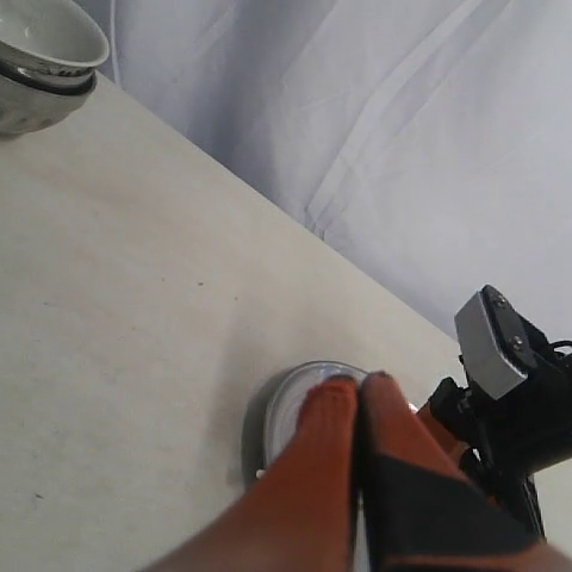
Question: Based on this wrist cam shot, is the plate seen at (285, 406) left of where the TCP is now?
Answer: Yes.

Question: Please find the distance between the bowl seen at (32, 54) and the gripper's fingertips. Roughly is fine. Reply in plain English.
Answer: The straight-line distance between the gripper tips and the bowl seen at (32, 54) is 35cm.

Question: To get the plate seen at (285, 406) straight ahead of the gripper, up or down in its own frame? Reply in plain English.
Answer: In the end effector's frame, the vertical direction toward the plate seen at (285, 406) is down.

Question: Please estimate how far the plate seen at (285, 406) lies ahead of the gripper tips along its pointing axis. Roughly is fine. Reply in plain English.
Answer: Along the tool axis, the plate seen at (285, 406) sits beyond the tool tip by 27cm.

